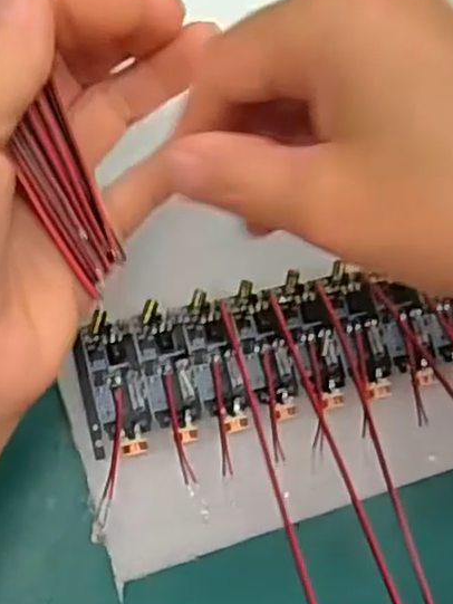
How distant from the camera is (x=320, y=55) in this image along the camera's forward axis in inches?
5.94

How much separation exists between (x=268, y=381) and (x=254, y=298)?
27mm

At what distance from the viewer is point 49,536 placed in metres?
0.23

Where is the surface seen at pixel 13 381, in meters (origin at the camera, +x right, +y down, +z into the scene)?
(-0.050, 0.019, 0.179)

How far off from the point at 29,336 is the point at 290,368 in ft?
0.29

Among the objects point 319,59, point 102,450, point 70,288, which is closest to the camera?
point 319,59

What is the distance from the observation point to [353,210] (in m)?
0.15

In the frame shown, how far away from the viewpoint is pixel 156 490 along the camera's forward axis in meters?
0.23

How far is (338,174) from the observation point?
15.0cm

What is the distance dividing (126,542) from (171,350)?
6.1cm

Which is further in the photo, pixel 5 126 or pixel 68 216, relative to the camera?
pixel 68 216

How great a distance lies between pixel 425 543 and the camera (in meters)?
0.24

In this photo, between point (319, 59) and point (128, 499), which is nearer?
point (319, 59)

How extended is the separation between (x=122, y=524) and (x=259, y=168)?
0.394 ft

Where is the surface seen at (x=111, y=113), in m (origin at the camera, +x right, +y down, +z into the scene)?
(-0.032, -0.052, 0.221)

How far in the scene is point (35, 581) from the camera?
232mm

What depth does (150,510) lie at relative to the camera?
228 mm

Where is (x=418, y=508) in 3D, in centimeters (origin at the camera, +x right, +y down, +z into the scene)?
(6.4, 6.9, 24.4)

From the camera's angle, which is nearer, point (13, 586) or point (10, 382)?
point (10, 382)

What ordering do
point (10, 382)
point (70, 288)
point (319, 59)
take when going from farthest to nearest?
1. point (70, 288)
2. point (10, 382)
3. point (319, 59)

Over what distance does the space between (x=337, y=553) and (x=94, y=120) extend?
152 mm

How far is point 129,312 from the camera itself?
0.24 meters
